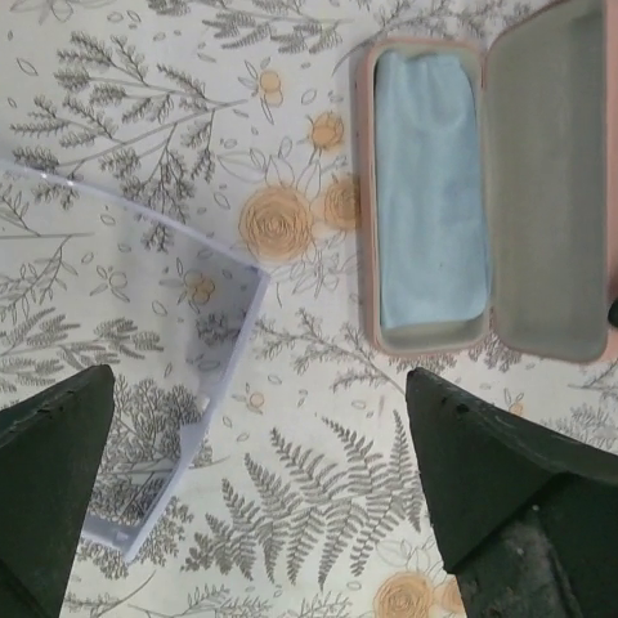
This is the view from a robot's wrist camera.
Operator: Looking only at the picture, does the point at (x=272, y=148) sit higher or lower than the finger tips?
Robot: higher
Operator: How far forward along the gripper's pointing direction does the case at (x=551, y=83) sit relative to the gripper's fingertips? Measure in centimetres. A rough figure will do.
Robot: 15cm
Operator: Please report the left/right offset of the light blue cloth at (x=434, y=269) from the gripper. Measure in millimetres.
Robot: 97mm to the right
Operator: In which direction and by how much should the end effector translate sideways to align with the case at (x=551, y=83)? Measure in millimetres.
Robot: 135mm to the right
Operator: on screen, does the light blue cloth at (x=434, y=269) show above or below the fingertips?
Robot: above
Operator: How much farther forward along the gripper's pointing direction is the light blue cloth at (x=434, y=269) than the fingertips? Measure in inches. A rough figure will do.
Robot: 5in
